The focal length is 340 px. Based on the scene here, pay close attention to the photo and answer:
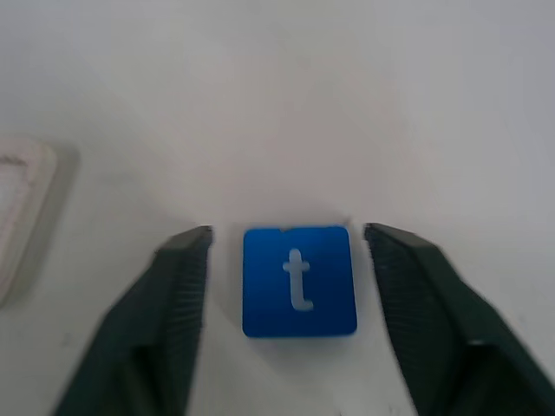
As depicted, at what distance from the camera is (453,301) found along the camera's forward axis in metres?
0.064

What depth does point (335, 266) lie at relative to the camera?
101mm

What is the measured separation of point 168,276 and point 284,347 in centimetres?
5.0

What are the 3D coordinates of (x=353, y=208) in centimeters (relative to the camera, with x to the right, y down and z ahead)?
(2.7, 0.0, 11.6)

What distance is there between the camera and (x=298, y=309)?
3.81 inches

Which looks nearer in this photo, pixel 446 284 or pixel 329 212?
pixel 446 284

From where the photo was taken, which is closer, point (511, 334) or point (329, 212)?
point (511, 334)

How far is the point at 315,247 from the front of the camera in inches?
4.04

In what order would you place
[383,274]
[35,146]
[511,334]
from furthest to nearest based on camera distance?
1. [35,146]
2. [383,274]
3. [511,334]

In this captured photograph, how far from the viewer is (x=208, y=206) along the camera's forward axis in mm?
118

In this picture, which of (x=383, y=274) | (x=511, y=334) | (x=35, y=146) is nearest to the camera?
(x=511, y=334)

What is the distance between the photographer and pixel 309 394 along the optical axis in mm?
95

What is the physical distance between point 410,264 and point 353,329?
0.030 metres

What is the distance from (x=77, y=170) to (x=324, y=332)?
101 mm

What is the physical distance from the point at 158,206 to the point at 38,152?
49 millimetres

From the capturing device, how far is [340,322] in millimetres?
95

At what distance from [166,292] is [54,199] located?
0.079 metres

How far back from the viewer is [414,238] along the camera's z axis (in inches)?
3.31

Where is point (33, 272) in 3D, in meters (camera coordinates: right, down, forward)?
(-0.077, 0.021, 0.110)

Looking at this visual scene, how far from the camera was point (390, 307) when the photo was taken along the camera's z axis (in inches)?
3.34

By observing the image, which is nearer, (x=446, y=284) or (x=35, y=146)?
(x=446, y=284)

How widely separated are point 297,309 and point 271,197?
0.040 m

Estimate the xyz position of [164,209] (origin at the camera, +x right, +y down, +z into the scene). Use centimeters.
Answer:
(-3.7, 0.1, 11.7)
